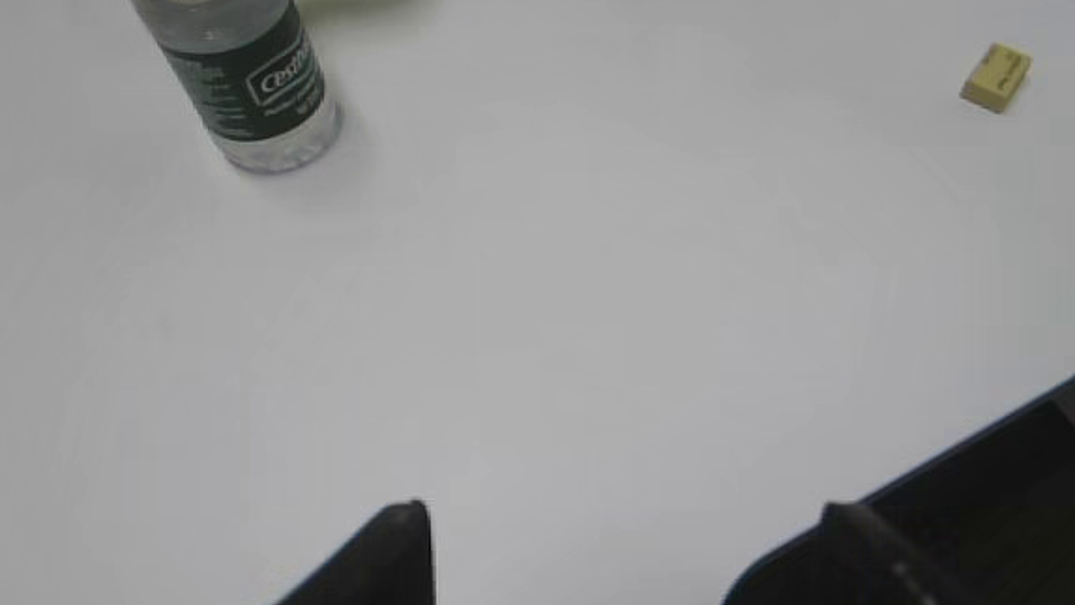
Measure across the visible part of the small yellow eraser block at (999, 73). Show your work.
Physical span ≈ 3.3 cm
Edge pixels: (979, 106), (1014, 50)
Apparent span = √((1014 - 979)² + (106 - 50)²) = 66 px
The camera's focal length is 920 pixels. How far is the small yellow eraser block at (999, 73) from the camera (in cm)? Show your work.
Depth = focal length · physical span / apparent span = 920 · 3.3 / 66 = 46.0 cm
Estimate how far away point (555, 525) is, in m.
0.341
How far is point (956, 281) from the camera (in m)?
0.393
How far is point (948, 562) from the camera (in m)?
1.040
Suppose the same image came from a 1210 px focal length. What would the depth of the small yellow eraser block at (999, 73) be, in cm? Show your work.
Depth = focal length · physical span / apparent span = 1210 · 3.3 / 66 = 60.5 cm
